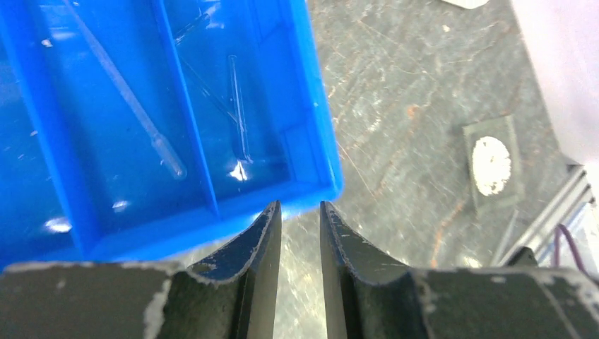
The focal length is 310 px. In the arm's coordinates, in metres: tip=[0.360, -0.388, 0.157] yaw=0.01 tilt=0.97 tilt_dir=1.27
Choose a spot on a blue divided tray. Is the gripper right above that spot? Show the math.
Blue divided tray: pixel (167, 126)
Going straight down, the gripper lands at: (239, 194)
Error right in the image ≈ -0.058 m
Error up in the image ≈ 0.058 m
Image right, in the arm's axes = (cos(yaw), sin(yaw)) = (cos(0.01), sin(0.01)) = (1.000, 0.010)
Image up, in the arm's axes = (-sin(yaw), cos(yaw)) = (-0.010, 1.000)
Move = error right * image right + error up * image up = -0.058 * (1.000, 0.010) + 0.058 * (-0.010, 1.000) = (-0.059, 0.057) m
New position = tip + move = (0.360, -0.388) + (-0.059, 0.057) = (0.301, -0.331) m
Length of the move = sqrt((-0.059)^2 + 0.057^2) = 0.082 m
Lined up (within 0.02 m)? 0.082 >= 0.02, so no
